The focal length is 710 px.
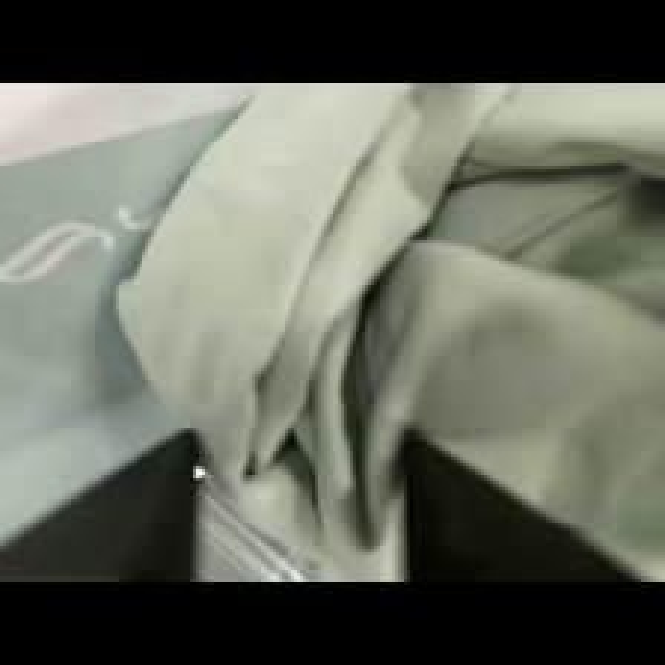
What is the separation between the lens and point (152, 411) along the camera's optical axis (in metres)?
0.175

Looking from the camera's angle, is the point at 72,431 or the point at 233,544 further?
the point at 233,544

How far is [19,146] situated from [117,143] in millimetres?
21

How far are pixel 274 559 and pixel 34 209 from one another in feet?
0.395

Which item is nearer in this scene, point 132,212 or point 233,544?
point 132,212

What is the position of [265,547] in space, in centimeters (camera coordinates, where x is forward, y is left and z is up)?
(20.8, 1.3, -5.9)

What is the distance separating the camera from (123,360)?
168 mm

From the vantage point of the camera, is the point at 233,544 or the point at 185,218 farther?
the point at 233,544

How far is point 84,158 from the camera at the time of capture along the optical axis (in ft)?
0.493

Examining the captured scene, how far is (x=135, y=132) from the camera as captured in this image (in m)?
0.156

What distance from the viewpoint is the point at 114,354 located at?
0.543ft

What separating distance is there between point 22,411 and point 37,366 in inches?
0.40

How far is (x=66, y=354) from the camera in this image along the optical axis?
15.8 cm

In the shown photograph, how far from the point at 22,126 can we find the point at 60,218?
1.9cm

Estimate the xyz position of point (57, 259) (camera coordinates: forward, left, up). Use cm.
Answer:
(15.2, 5.4, 1.8)

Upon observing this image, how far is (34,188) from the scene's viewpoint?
0.477ft

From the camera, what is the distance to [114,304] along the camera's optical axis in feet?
0.533

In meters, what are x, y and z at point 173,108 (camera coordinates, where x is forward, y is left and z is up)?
(0.160, 0.031, 0.053)

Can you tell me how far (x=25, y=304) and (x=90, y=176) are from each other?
1.20 inches

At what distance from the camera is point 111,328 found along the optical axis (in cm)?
16.4
